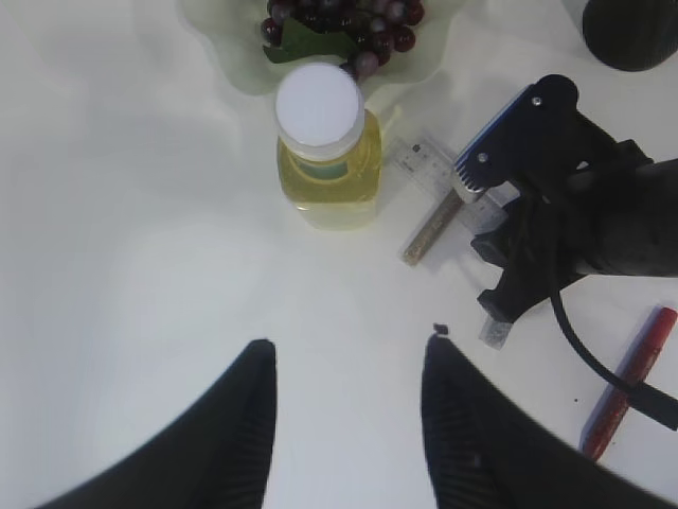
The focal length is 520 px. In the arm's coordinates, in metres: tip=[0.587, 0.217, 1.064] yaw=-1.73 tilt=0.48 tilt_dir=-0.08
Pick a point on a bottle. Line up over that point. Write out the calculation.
Bottle: pixel (331, 137)
Going straight down, the gripper lands at: (359, 319)
Offset right in the picture ≈ -0.011 m
Offset up in the picture ≈ 0.087 m
Picture right, in the arm's axes = (cos(yaw), sin(yaw)) = (cos(-1.73), sin(-1.73)) = (-0.159, -0.987)
Picture up, in the arm's axes = (-sin(yaw), cos(yaw)) = (0.987, -0.159)
Move = offset right × picture right + offset up × picture up = -0.011 × (-0.159, -0.987) + 0.087 × (0.987, -0.159) = (0.088, -0.003) m
New position = tip + move = (0.587, 0.217) + (0.088, -0.003) = (0.675, 0.214) m
Length of the move = √(0.088² + (-0.003)²) = 0.088 m
Already lined up (within 0.02 m)? 0.088 ≥ 0.02, so no
